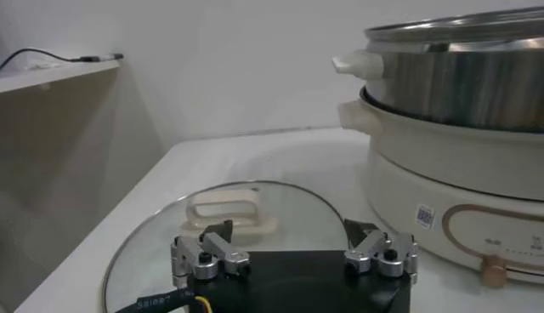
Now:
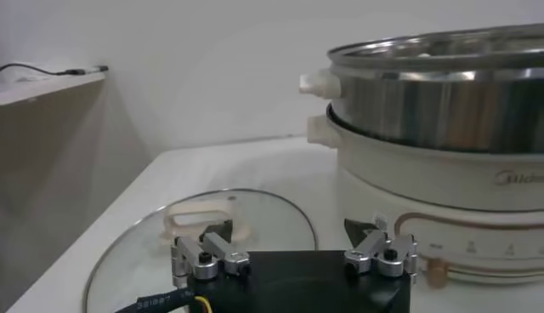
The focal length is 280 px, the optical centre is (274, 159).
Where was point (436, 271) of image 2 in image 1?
[492, 270]
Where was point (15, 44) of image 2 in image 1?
[30, 31]
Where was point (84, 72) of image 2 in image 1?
[99, 60]
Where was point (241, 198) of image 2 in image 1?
[264, 190]
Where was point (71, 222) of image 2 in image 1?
[85, 214]
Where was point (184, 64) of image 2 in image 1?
[201, 51]
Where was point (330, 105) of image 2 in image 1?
[364, 90]
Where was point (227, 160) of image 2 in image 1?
[245, 151]
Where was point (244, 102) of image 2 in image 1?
[262, 91]
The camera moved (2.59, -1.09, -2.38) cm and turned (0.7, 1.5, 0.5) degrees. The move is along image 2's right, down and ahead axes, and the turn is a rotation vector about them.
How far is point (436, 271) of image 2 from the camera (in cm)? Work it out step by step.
In image 1: (492, 270)
Lens distortion: small
With the camera's turn undone = (492, 270) rotated by (-0.7, -1.5, -0.5) degrees = (482, 270)
Shift in x = 482 - 436 = 46 px
Pixels from centre = 482 - 274 = 208 px
Depth = (focal length × move right - pixels from centre × move ahead) / shift = (280 × 2.59 - 208 × (-2.38)) / 46 = (725.2 - (-495.04)) / 46 = 1220.24 / 46 = 26.5 cm
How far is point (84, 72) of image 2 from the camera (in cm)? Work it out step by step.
In image 1: (99, 60)
Lens distortion: small
With the camera's turn undone = (99, 60) rotated by (-0.7, -1.5, -0.5) degrees = (89, 64)
Shift in y = 64 - 72 = -8 px, too small to triangulate
Estimated depth ≈ 59.3 cm
